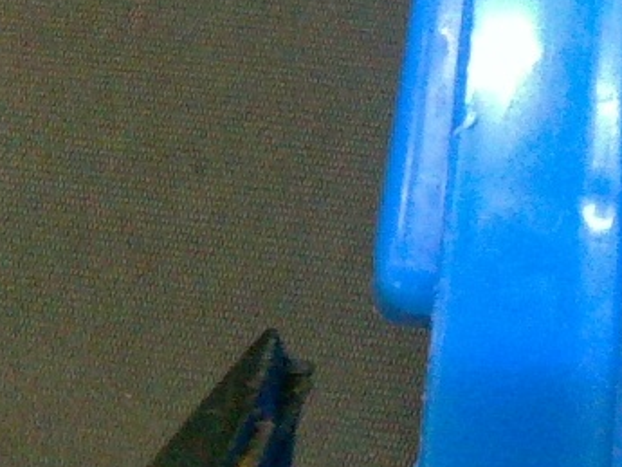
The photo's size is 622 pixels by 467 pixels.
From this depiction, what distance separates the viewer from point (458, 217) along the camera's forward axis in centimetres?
6.8

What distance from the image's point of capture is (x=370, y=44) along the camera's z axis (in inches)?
9.15

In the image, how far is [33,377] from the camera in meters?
0.230

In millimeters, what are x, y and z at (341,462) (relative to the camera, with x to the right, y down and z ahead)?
(9, 65, 212)

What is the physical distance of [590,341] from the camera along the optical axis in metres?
0.070

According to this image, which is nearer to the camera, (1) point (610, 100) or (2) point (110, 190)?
(1) point (610, 100)

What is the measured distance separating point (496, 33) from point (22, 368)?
201mm

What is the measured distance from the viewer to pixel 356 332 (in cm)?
21.8

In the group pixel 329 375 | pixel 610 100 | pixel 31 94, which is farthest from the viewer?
pixel 31 94

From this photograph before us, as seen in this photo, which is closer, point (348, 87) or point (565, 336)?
point (565, 336)

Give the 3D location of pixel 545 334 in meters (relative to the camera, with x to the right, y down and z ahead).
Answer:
(0.023, 0.010, 0.069)

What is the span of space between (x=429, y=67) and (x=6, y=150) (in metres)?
0.201

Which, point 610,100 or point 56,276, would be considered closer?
point 610,100

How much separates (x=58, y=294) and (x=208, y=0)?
0.345ft

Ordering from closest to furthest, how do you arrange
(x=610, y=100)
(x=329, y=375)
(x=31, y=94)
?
(x=610, y=100) → (x=329, y=375) → (x=31, y=94)

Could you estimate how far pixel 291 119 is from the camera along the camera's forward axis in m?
0.232

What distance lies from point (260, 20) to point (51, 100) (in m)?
0.072

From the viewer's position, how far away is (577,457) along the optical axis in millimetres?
72

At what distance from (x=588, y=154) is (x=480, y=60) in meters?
0.014

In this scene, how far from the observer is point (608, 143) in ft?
0.217

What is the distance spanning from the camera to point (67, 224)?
0.777 ft

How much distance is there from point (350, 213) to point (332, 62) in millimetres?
50

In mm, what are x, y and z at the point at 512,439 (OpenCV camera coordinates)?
(19, 20, 70)
